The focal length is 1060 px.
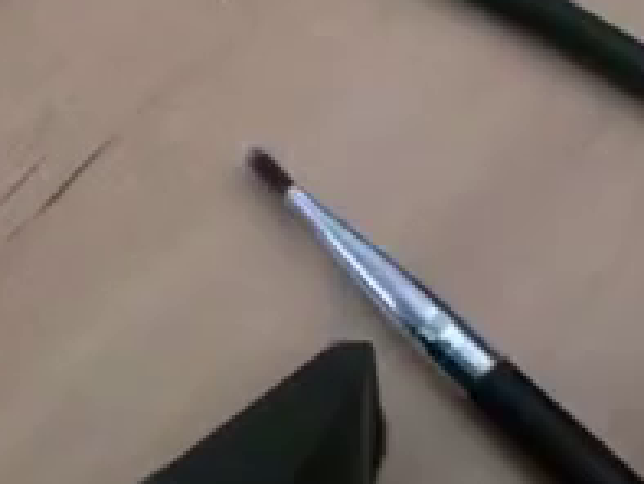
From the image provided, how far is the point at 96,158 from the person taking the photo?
0.13 meters

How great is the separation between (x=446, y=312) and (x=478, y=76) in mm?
34

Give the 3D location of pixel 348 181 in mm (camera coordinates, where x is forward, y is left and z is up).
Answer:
(128, -4, 7)

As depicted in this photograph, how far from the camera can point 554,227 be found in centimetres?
12.4

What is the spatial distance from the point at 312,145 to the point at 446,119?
1.7cm

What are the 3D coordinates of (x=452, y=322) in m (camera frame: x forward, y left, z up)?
(0.117, -0.015, -0.009)

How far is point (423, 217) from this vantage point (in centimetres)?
12.5

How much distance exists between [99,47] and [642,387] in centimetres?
7.9

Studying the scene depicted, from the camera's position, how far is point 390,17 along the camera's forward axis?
138 mm

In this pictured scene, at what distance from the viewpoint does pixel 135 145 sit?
0.13 metres

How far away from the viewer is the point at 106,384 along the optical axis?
11.8 centimetres

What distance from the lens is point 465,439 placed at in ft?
0.37

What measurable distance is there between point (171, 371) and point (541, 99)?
0.06 meters

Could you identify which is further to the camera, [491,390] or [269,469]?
[491,390]

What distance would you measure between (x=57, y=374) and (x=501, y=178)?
55 millimetres

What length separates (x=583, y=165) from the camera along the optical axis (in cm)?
12.8

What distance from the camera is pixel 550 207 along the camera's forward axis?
0.13 metres

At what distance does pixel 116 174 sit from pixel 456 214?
0.04m

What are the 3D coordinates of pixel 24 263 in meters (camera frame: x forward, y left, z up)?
(0.125, 0.033, -0.002)

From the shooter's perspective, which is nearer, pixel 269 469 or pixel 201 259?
pixel 269 469
